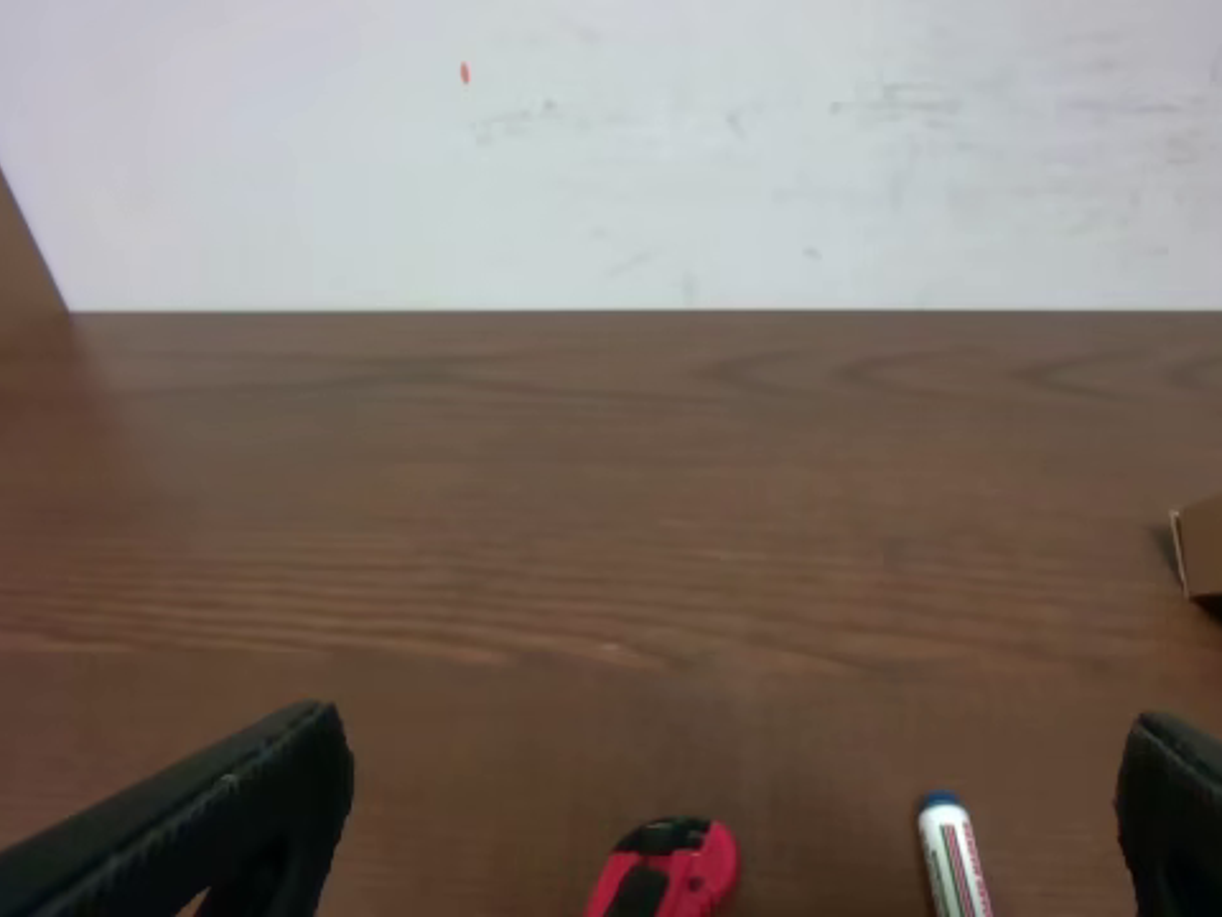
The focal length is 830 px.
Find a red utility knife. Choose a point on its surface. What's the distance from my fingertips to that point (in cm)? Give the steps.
Where the fingertips would meet: pixel (719, 753), depth ≈ 9.5 cm
Red utility knife: pixel (673, 864), depth ≈ 24.4 cm
Ahead = object depth - fingertip depth = 24.4 - 9.5 = 14.9 cm
Right of the fingertips ≈ -1.5 cm
Down from the fingertips ≈ 8.6 cm
Distance = √(ahead² + right² + down²) = √(14.9² + (-1.5)² + 8.6²) = 17.3 cm
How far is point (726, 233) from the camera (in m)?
0.568
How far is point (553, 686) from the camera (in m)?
0.316
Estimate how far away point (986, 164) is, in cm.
53.2
